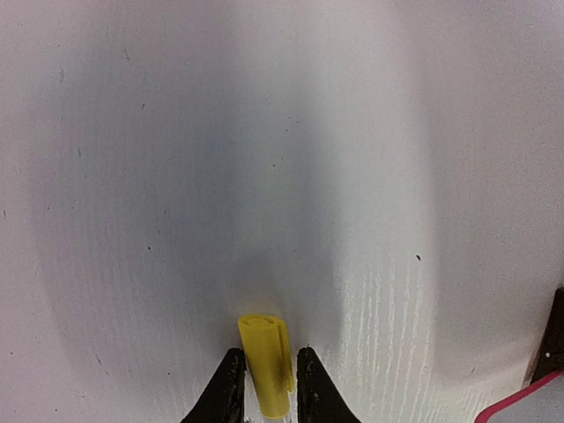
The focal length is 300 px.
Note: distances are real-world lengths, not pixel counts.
How long would a straight line from the spot at pixel <378, 211> to the spot at pixel <330, 31> be? -> about 63 mm
Estimate, in the real 3D scene, the distance from the spot at pixel <401, 343> to the spot at pixel <88, 21>. -> about 170 mm
Is it more than 300 mm from the camera to the spot at pixel <511, 330>? True or false? -> false
